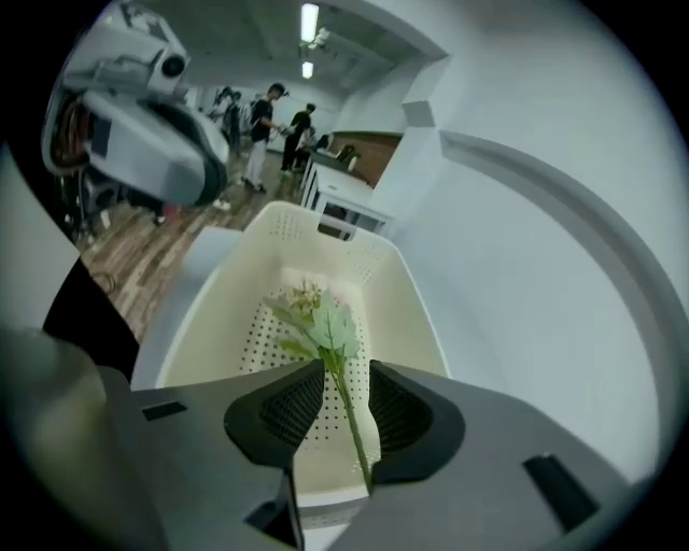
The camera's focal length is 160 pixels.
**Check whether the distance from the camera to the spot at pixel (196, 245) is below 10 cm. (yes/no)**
No.

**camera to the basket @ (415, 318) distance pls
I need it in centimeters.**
23.5 cm.

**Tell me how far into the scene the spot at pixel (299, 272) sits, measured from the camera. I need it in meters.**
0.351 m.

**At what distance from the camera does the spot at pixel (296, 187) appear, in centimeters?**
282.6 cm.

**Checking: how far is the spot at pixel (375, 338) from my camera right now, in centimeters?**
30.1 cm.

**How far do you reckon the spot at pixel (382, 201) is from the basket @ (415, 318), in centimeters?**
133.9 cm.

